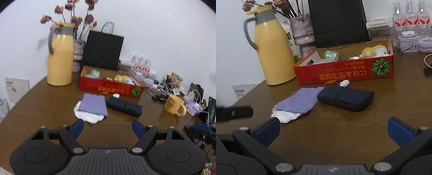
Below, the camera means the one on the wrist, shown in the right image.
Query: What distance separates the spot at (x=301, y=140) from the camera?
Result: Approximately 32.8 centimeters.
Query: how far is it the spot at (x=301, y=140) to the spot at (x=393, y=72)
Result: Around 32.3 centimeters.
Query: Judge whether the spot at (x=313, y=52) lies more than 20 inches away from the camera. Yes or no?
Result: yes
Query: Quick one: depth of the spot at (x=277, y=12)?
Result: Maybe 76.1 centimeters.
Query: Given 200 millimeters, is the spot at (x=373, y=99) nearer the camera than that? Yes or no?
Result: no
